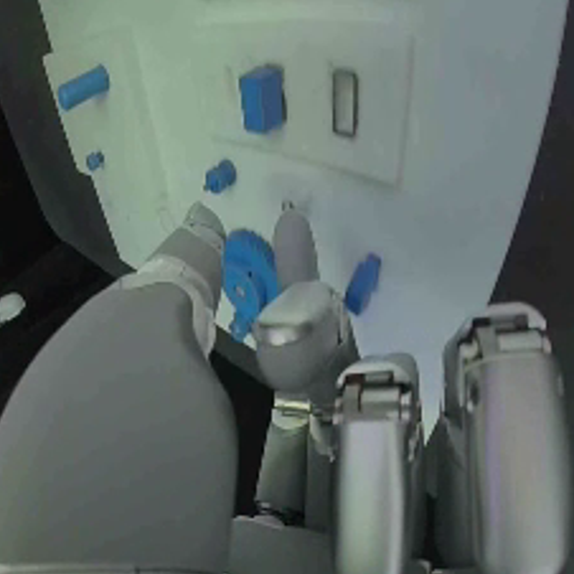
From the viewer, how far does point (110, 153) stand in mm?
255

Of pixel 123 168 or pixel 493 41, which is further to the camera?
pixel 123 168

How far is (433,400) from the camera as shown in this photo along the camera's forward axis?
0.206 meters

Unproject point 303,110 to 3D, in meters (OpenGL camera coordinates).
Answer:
(0.008, 0.065, -0.153)

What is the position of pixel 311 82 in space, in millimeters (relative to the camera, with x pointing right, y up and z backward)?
(12, 72, -144)

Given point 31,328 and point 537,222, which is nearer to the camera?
point 537,222

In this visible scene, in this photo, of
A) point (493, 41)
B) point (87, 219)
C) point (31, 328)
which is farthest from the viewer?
point (31, 328)

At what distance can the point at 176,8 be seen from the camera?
0.532ft

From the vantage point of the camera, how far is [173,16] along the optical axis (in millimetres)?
165

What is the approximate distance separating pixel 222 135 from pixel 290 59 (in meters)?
0.061

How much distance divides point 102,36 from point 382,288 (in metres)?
0.222

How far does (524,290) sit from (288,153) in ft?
0.417

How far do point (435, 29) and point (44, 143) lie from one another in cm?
43.6

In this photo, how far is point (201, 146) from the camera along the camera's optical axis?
0.687 feet

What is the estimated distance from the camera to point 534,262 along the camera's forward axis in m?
0.132

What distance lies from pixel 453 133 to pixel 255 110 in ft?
0.272

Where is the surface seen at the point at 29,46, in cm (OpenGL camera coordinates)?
(-25.5, 20.6, -26.3)

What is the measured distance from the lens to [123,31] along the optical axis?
0.610 feet

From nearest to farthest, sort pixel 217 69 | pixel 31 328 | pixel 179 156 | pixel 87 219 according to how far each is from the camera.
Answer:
pixel 217 69 → pixel 179 156 → pixel 87 219 → pixel 31 328

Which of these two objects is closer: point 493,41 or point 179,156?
point 493,41

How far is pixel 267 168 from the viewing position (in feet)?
0.628

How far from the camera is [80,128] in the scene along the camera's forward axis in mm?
261

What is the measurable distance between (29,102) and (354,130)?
0.402 meters
